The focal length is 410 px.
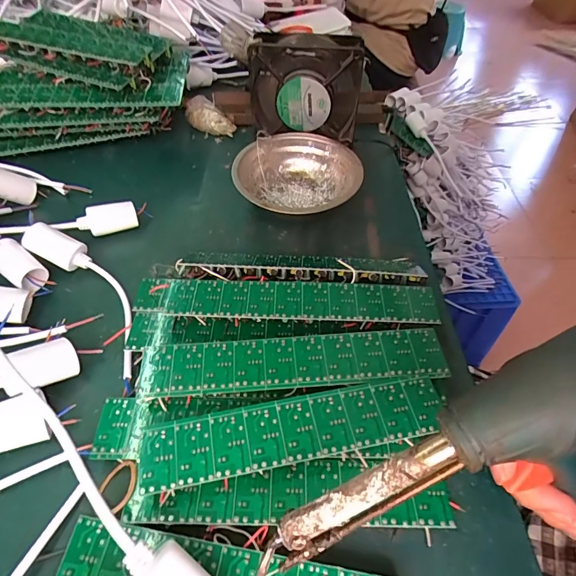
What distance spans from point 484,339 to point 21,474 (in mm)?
1011

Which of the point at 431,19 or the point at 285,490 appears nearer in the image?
the point at 285,490

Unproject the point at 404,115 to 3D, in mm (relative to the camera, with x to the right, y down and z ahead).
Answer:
(231, -342, 801)

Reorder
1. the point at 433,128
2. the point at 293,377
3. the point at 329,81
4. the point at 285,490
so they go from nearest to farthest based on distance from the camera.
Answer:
the point at 285,490 → the point at 293,377 → the point at 329,81 → the point at 433,128

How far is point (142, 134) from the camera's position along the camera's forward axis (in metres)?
0.496

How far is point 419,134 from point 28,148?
2.105 ft

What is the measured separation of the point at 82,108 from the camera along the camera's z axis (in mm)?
453

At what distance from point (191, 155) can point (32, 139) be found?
184 millimetres

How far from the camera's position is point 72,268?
14.14 inches

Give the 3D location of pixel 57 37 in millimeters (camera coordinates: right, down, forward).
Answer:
(-262, -284, 460)

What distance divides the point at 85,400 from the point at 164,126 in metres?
0.388

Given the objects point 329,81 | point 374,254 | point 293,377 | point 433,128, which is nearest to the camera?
point 293,377

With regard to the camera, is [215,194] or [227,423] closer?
[227,423]

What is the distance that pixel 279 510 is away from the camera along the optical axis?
0.749 feet

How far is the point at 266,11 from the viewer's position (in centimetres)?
70.9

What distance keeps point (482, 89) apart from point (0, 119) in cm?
259.7

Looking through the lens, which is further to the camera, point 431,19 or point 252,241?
point 431,19

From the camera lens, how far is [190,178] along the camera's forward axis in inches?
18.44

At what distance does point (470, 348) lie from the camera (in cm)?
105.3

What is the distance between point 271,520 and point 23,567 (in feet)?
0.449

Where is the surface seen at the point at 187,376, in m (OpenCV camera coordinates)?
(-0.066, 0.058, 0.265)

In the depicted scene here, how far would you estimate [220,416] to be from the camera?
0.246 m

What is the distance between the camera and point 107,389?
29.0cm
